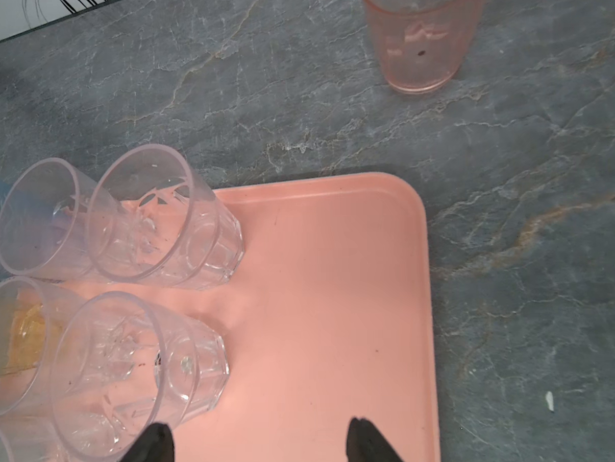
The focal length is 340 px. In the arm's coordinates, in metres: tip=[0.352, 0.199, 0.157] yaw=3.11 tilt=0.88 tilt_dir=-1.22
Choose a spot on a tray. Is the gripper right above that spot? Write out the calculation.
Tray: at (321, 313)
Where the gripper would land: (348, 395)
Error right in the picture ≈ -0.015 m
Error up in the picture ≈ 0.050 m
Picture right, in the arm's axes = (cos(yaw), sin(yaw)) = (cos(3.11), sin(3.11)) = (-1.000, 0.032)
Picture up, in the arm's axes = (-sin(yaw), cos(yaw)) = (-0.032, -1.000)
Move = error right · picture right + error up · picture up = -0.015 · (-1.000, 0.032) + 0.050 · (-0.032, -1.000) = (0.013, -0.050) m
Goal = tip + move = (0.352, 0.199) + (0.013, -0.050) = (0.365, 0.149) m
Distance to move = √(0.013² + (-0.050)²) = 0.052 m
Lined up (within 0.02 m)? 0.052 ≥ 0.02, so no
